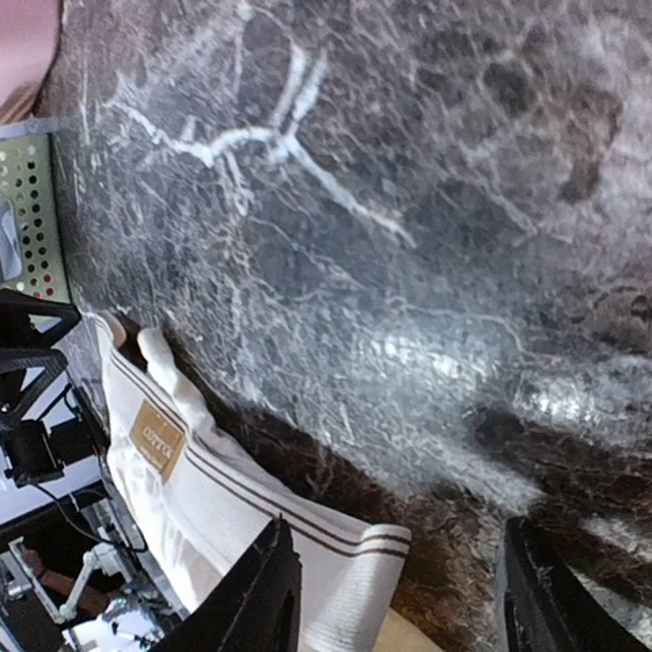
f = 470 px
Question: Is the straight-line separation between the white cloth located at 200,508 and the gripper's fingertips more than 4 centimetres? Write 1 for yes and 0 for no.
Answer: 1

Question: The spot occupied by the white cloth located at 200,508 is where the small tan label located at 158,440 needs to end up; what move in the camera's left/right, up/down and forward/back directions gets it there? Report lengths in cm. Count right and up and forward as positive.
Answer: [4.2, -1.2, -4.7]

